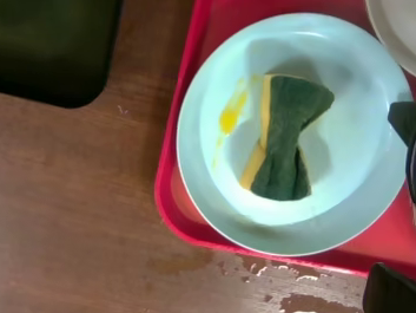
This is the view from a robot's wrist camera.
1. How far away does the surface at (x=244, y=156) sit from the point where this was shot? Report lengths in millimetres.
Close to 315 mm.
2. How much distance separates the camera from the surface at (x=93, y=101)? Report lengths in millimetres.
That's 293 mm.
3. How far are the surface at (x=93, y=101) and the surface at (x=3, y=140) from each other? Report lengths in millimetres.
78 mm
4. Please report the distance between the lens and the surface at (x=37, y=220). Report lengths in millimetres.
Its depth is about 304 mm.
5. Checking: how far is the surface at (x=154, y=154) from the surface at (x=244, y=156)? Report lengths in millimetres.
They're about 74 mm apart.
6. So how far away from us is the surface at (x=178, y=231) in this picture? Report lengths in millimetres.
313 mm from the camera.
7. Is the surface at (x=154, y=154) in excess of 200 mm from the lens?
yes
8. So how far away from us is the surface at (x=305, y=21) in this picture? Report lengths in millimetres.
Estimated at 288 mm.
